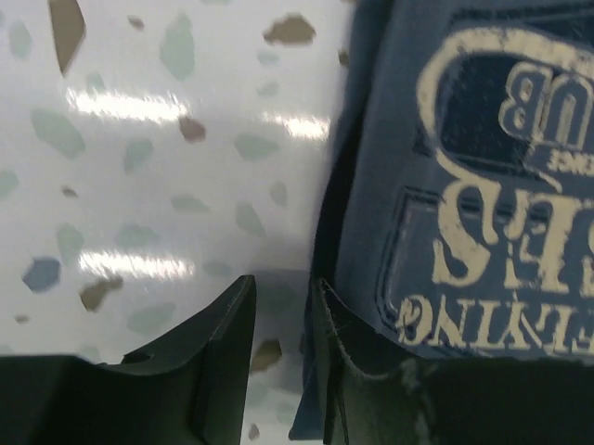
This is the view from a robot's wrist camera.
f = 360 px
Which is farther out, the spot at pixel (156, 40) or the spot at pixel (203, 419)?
spot at pixel (156, 40)

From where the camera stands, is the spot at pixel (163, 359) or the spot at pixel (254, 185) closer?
spot at pixel (163, 359)

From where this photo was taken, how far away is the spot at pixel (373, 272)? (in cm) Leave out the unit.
13.3

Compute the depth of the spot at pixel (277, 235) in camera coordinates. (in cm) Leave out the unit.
14.9

